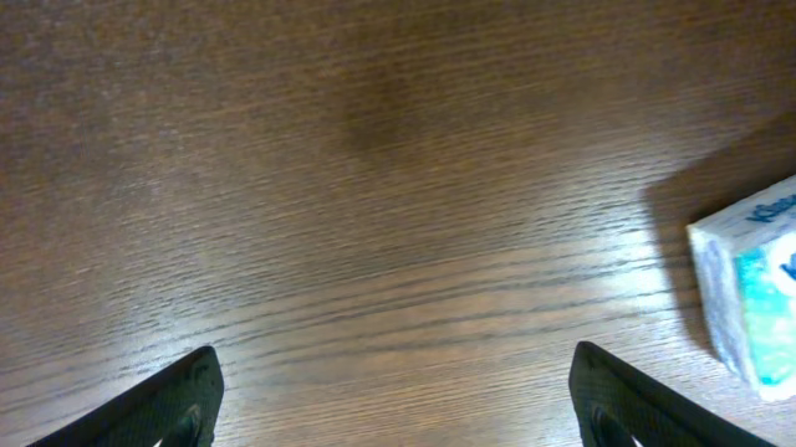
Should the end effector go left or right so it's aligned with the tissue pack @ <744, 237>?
right
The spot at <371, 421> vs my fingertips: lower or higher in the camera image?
lower
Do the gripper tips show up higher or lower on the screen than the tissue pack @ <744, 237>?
lower
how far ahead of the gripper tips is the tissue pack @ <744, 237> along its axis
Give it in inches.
about 1.6 inches
